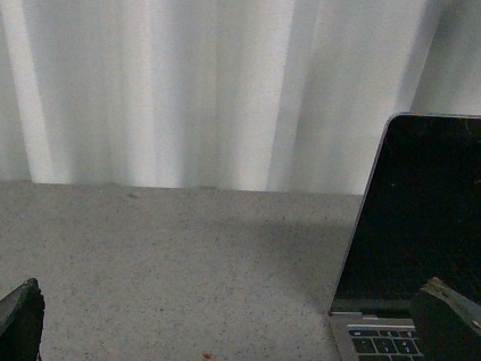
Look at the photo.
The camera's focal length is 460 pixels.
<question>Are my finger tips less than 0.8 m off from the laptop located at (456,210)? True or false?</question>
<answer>True.</answer>
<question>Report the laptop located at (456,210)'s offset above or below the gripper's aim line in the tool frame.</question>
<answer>Down 0.120 m.</answer>
